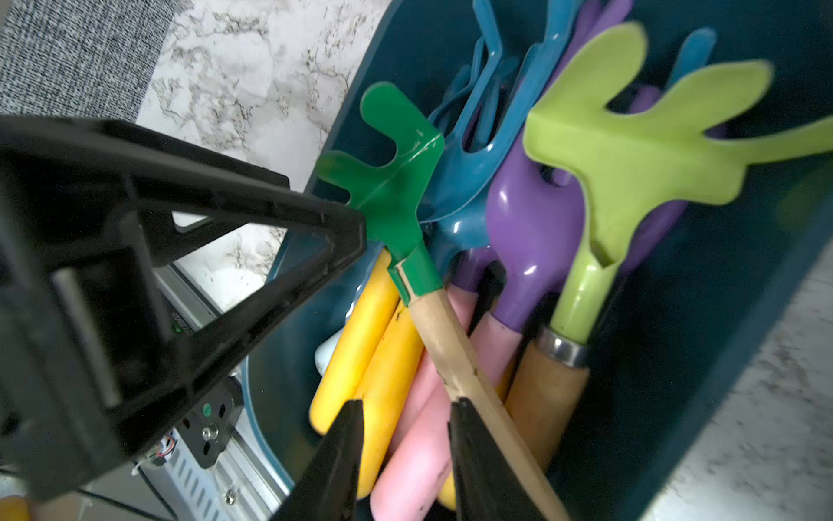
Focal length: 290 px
Is the light green rake at pixel (632,148) positioned to the right of the end effector? Write 1 for yes and 0 for no. Answer: 1
To get to the light green rake at pixel (632,148), must the dark green rake at pixel (395,181) move right or left in the picture? Answer: right
Should the gripper move up or down in the image if it needs to get closer to the dark green rake at pixel (395,181)? Answer: up
which vertical way in the frame should the gripper move to line up with the light green rake at pixel (632,148)? Answer: up
